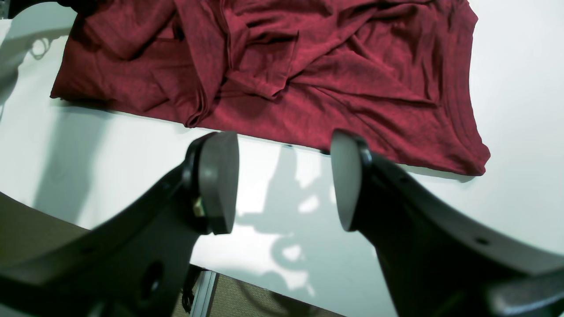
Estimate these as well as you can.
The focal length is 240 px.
Quick one: depth of pixel x=120, y=76 (cm)?
28.7
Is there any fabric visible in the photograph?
Yes, fabric is visible in the photograph.
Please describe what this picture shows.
The picture shows a dark red piece of cloth, possibly a garment, lying crumpled on a glossy white table, with two black gripper fingers in the foreground and a brown floor partly visible below.
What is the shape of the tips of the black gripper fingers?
The tips of the black gripper fingers are blunt with rounded corners.
Camera-to-T-shirt at x=286, y=66 range (cm)?
28.6
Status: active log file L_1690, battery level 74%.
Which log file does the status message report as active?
The status message reports L_1690 as the active log file.
From the camera, how far is pixel x=59, y=67 (cm)?
30.3
